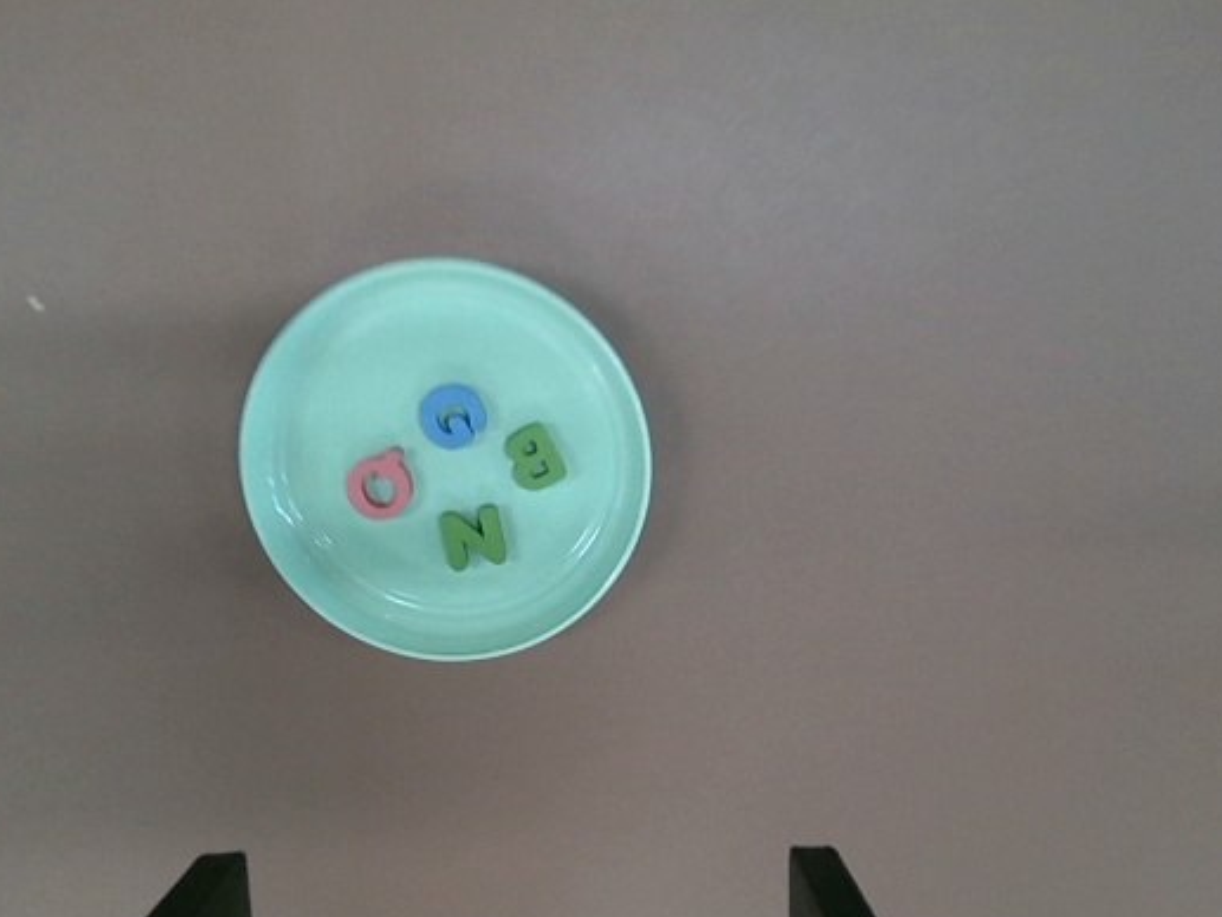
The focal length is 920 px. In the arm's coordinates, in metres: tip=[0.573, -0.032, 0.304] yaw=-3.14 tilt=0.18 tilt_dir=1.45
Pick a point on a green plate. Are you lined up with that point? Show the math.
Green plate: at (445, 457)
Where the gripper would land: (565, 473)
Offset right in the image ≈ -0.060 m
Offset up in the image ≈ 0.008 m
Image right, in the arm's axes = (cos(yaw), sin(yaw)) = (cos(-3.14), sin(-3.14)) = (-1.000, -0.002)
Image up, in the arm's axes = (-sin(yaw), cos(yaw)) = (0.002, -1.000)
Move = offset right * image right + offset up * image up = -0.060 * (-1.000, -0.002) + 0.008 * (0.002, -1.000) = (0.060, -0.008) m
Goal = tip + move = (0.573, -0.032) + (0.060, -0.008) = (0.633, -0.040) m
Distance to move = sqrt(0.060^2 + (-0.008)^2) = 0.061 m
Lined up (within 0.02 m)? 0.061 >= 0.02, so no
